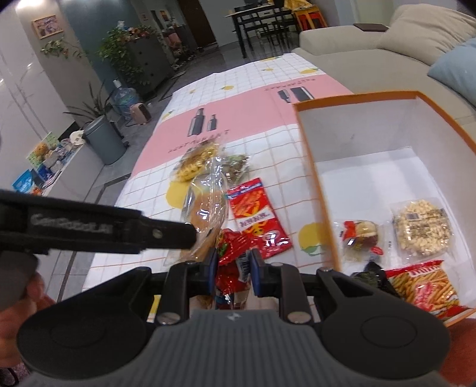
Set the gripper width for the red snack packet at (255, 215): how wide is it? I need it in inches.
I'd put it at 2.1 inches.
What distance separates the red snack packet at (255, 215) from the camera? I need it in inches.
Depth: 12.4 inches.
